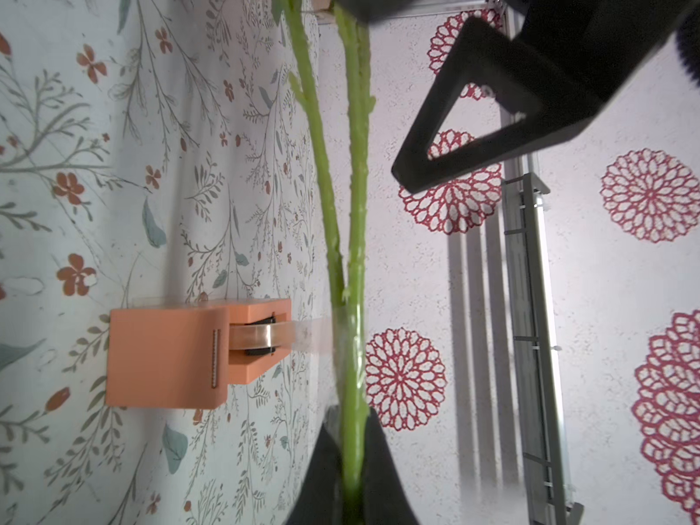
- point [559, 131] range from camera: 118mm
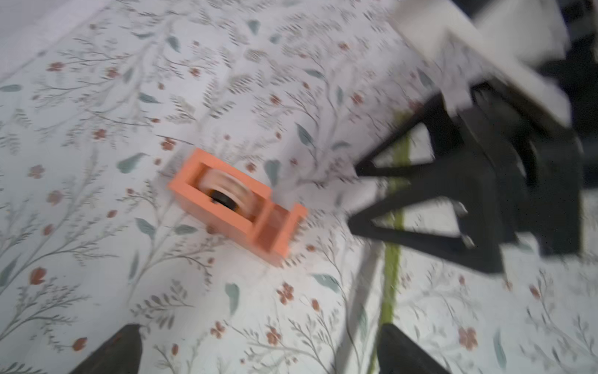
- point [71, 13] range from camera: 312mm
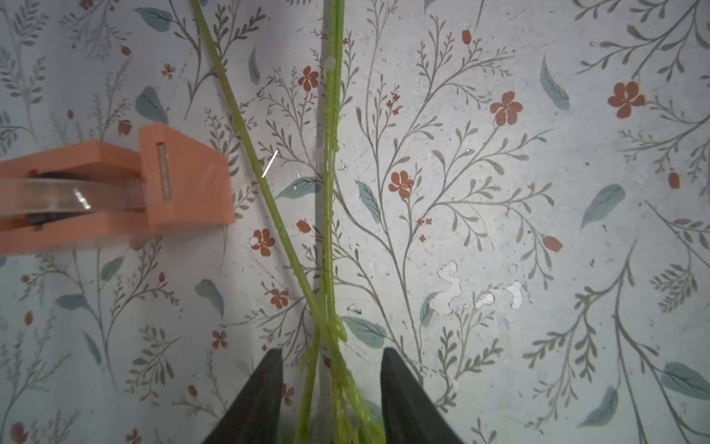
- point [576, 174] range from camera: 141mm
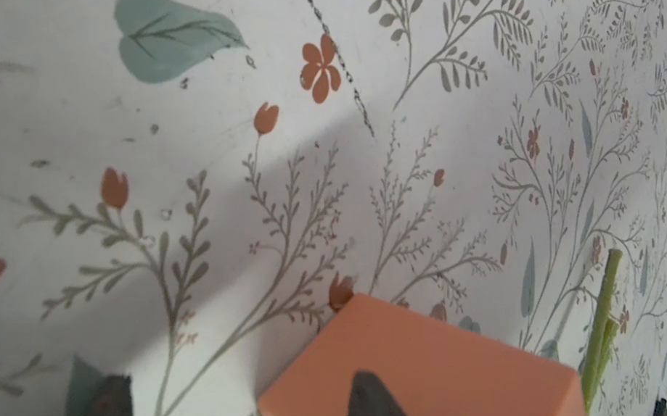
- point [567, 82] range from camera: 255mm
